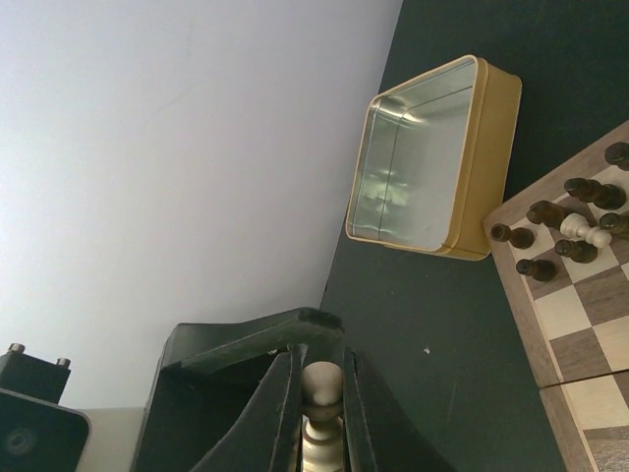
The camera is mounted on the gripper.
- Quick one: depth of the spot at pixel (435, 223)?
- 16.7 in
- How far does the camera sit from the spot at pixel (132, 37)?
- 20.5 in
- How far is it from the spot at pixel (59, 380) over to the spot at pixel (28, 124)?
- 19.5 in
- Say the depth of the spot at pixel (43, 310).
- 21.8 in
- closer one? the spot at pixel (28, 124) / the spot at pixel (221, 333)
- the spot at pixel (221, 333)
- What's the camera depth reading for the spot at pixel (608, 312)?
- 9.3 in
